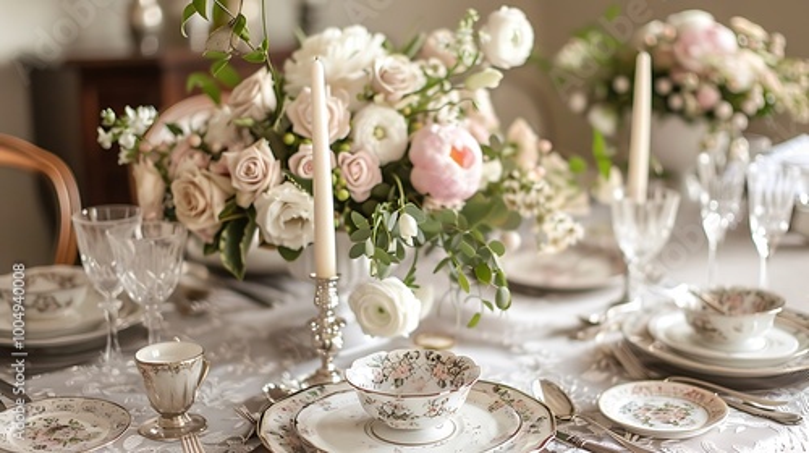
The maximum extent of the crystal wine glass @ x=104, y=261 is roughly 0.18 m.
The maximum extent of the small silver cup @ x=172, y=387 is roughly 0.10 m.
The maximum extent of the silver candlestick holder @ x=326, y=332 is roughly 0.11 m.
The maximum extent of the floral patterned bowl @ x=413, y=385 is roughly 0.12 m.
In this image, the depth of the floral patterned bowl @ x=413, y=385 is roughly 1.58 m.
